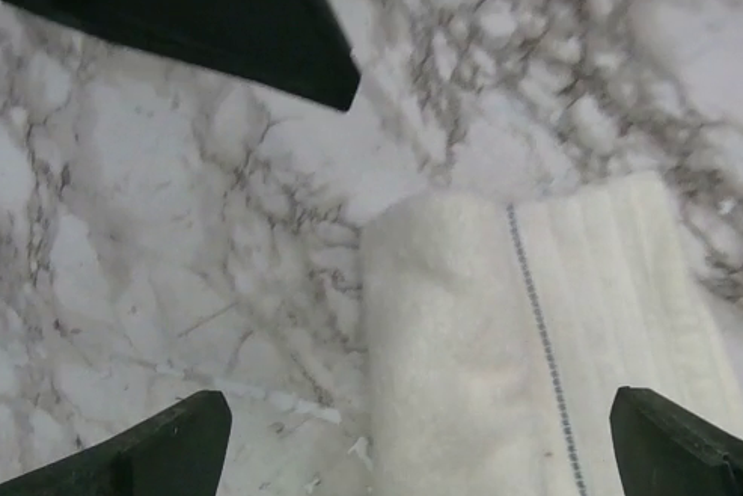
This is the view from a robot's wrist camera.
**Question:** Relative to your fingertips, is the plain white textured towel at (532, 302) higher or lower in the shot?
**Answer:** Higher.

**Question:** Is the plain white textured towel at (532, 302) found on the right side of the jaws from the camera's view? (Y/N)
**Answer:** Y.

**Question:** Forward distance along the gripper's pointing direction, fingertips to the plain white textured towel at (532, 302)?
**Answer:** About 4 inches.

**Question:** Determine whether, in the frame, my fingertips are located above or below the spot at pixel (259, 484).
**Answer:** Above.

